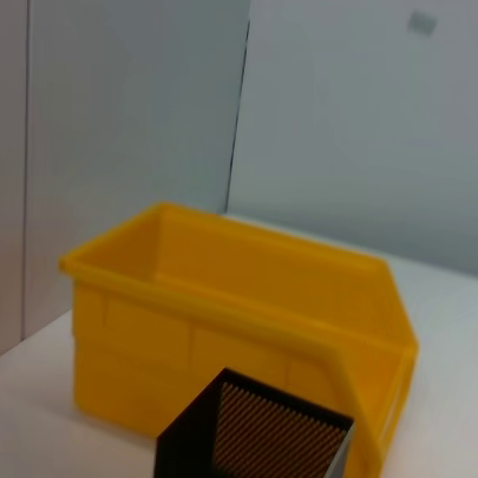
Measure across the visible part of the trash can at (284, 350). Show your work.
Physical span ≈ 24.4 cm
Opposite edges: (72, 300), (411, 380)
Apparent span = sqrt((411 - 72)^2 + (380 - 300)^2) = 348 px
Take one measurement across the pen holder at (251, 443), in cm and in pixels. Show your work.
Physical span ≈ 9.0 cm
Opposite edges: (171, 423), (353, 423)
Apparent span = 353 - 171 = 182 px
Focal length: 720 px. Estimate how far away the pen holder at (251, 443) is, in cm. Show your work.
Depth = focal length * physical span / apparent span = 720 * 9.0 / 182 = 35.6 cm
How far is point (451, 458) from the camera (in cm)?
50.3
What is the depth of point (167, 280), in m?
0.579
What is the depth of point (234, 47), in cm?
84.5
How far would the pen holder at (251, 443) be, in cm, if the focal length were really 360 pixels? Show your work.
Depth = focal length * physical span / apparent span = 360 * 9.0 / 182 = 17.8 cm
